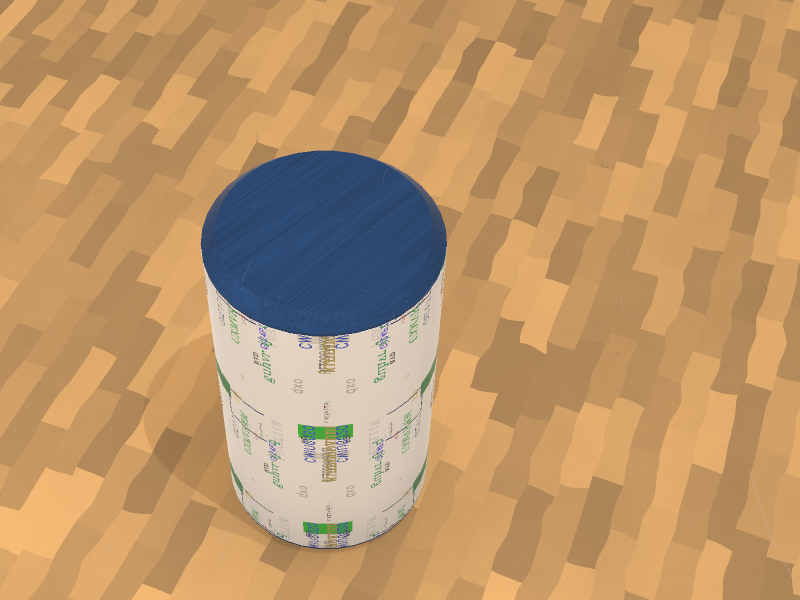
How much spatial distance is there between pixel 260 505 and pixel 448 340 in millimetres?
105

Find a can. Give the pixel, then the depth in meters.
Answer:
(325,341), 0.320 meters

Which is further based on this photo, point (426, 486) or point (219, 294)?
point (426, 486)

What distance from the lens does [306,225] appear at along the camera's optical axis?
0.335 m

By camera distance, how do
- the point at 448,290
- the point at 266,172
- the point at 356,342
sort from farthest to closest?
the point at 448,290 → the point at 266,172 → the point at 356,342

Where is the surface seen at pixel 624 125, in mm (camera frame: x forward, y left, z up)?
(542, -97, 75)

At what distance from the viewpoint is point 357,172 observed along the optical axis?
0.348 meters

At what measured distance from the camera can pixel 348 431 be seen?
13.91 inches

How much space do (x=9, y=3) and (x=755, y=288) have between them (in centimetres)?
35.7

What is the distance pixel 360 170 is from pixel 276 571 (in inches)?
5.45

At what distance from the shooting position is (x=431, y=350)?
0.355 m

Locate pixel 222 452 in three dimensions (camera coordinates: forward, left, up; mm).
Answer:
(432, 61, -52)

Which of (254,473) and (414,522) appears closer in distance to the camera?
(254,473)

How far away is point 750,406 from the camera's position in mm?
452

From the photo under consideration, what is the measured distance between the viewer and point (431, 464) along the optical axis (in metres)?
0.432

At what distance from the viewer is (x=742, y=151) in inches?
21.05

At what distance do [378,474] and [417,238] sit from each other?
8.3 cm

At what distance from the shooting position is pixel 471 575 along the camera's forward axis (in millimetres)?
406
